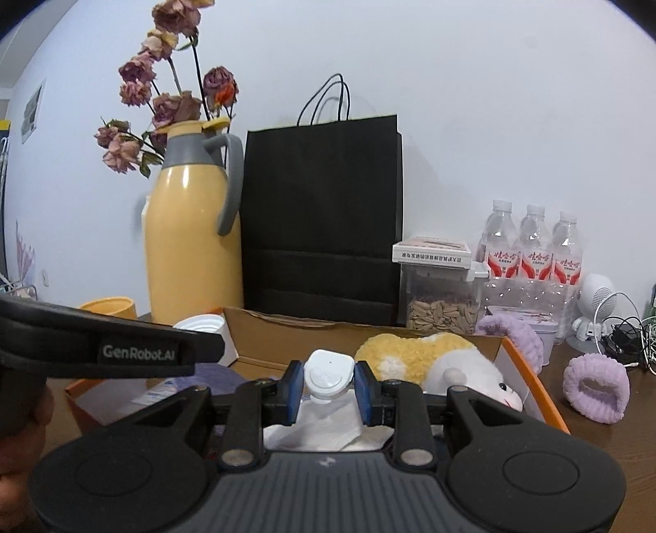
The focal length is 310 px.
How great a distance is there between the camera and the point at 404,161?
1.562 feet

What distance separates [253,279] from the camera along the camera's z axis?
49.2 cm

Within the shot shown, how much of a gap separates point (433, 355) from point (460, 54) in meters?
0.536

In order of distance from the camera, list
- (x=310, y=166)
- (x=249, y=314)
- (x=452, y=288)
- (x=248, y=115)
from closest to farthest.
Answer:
1. (x=249, y=314)
2. (x=452, y=288)
3. (x=310, y=166)
4. (x=248, y=115)

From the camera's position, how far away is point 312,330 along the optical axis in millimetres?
332

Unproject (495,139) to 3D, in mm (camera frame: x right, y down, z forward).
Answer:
(285, -267, 412)

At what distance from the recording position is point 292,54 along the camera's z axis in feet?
1.559

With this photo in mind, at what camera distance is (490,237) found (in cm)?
42.9

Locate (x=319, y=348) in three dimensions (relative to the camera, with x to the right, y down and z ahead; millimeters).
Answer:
(-10, 58, 337)

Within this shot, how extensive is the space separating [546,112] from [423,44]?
25.6 centimetres

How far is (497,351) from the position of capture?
0.281 metres

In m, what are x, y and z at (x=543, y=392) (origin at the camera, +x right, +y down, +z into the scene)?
(0.154, 0.069, 0.171)

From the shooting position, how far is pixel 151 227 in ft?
1.127

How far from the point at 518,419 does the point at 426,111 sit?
527 millimetres

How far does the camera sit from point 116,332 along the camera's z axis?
3.25 inches

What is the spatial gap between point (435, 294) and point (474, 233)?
0.166 meters

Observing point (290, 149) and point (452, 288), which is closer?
point (452, 288)

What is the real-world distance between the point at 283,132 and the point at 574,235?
1.668 ft

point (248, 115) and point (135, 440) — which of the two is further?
point (248, 115)

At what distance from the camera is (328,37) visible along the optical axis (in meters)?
0.445

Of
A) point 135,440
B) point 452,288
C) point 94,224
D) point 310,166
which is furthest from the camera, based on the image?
point 94,224

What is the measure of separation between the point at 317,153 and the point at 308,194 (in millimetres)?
65

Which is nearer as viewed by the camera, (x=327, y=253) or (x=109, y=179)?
(x=327, y=253)
